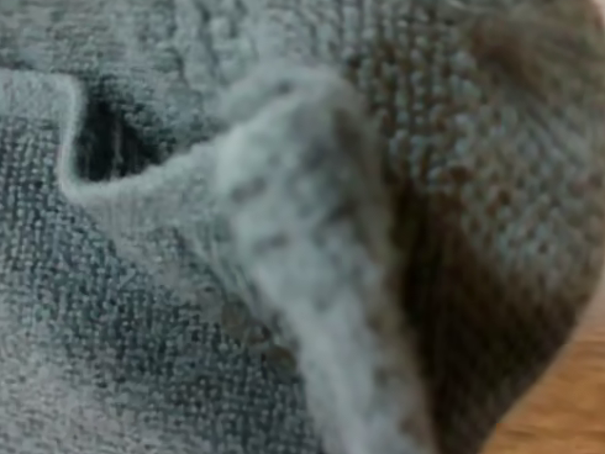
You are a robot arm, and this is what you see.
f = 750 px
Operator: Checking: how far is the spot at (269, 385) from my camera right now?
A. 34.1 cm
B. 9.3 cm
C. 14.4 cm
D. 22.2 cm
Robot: C
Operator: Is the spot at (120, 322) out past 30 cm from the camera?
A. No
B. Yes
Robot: A
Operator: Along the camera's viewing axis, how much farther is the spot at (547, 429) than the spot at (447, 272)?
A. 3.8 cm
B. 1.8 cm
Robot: A
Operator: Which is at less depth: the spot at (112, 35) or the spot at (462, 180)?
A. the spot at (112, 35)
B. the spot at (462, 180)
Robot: B
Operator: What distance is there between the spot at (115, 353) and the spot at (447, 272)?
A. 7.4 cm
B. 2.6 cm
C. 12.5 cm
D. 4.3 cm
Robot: A
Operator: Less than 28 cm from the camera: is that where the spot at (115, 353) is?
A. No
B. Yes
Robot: B
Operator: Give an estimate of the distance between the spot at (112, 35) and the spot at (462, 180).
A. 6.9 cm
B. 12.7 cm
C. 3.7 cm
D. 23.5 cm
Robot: A
